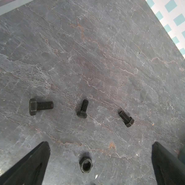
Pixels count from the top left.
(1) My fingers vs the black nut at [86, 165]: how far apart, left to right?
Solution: Left 22 mm
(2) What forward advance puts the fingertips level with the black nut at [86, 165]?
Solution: 49 mm
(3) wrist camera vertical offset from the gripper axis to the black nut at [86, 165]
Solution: Down 112 mm
